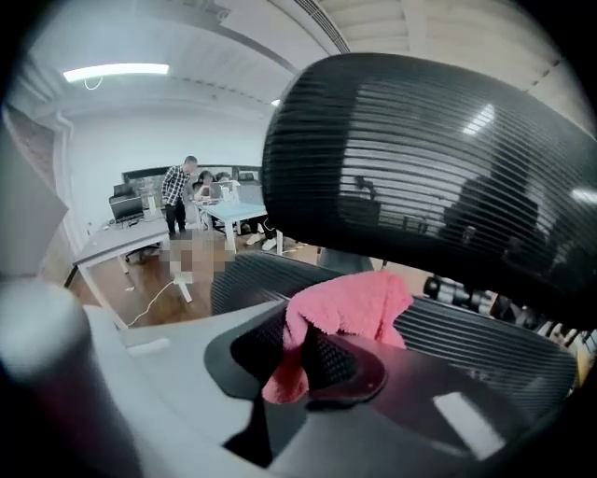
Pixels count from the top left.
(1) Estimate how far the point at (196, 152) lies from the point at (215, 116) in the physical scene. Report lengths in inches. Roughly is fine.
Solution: ~36 in
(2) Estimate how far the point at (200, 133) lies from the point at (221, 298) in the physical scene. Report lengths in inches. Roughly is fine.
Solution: ~142 in
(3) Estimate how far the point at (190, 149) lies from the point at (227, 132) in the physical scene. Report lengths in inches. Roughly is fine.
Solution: ~37 in
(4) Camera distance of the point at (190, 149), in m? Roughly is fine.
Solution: ~2.21 m
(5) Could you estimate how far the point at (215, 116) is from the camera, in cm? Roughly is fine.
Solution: ~224 cm
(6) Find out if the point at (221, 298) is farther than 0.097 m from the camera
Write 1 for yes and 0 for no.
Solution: 1
